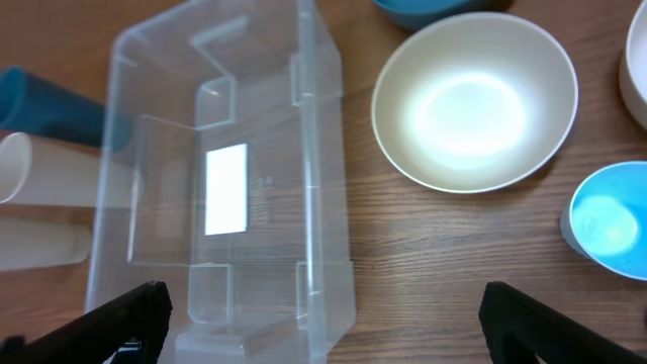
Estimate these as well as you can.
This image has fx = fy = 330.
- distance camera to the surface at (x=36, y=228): 51 centimeters.
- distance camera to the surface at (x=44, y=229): 52 centimeters.
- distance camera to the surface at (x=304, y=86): 28 centimeters.
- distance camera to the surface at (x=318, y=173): 27 centimeters.
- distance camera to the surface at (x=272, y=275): 41 centimeters.
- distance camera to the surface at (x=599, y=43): 31 centimeters.
